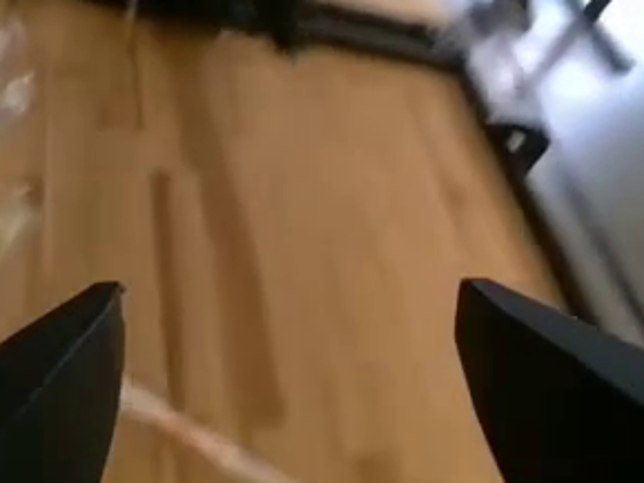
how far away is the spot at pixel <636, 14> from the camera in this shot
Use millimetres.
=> 3562 millimetres.
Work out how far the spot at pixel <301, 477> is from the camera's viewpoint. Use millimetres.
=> 504 millimetres.
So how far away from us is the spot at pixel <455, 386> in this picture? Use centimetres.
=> 61.4 centimetres.
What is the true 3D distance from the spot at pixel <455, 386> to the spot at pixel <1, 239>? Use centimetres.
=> 41.5 centimetres.
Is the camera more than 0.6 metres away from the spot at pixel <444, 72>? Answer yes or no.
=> Yes.
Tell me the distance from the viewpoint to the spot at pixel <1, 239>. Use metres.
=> 0.302 metres.
